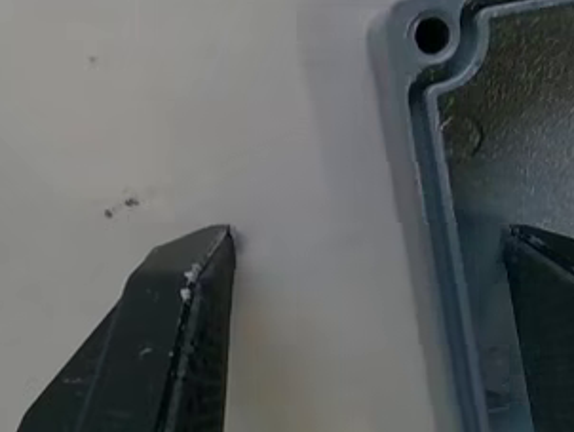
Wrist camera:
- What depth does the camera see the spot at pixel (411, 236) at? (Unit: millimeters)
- 103 mm
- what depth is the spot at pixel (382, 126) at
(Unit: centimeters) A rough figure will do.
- 10 cm
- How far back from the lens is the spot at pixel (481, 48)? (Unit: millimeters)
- 88 mm
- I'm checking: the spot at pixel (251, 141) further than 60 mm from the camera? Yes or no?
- yes
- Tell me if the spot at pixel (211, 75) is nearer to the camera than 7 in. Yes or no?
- yes
